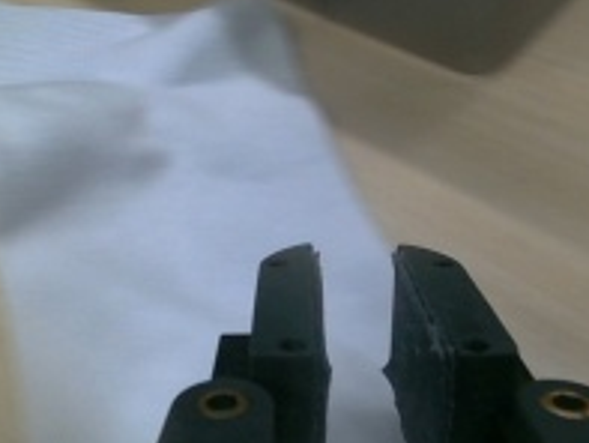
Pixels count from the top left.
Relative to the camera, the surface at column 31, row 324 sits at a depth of 13cm.
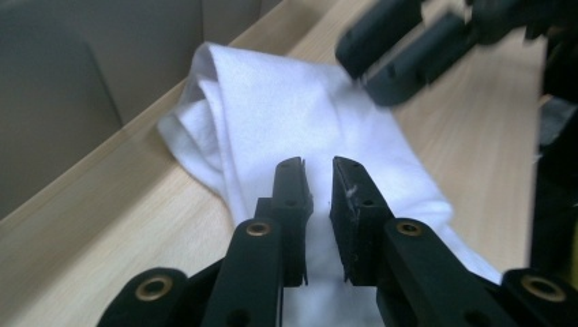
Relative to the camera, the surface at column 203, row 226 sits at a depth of 12cm.
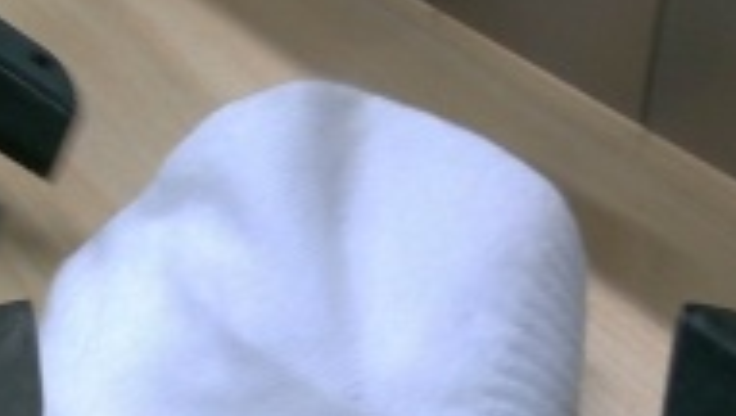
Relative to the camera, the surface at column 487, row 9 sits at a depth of 19cm.
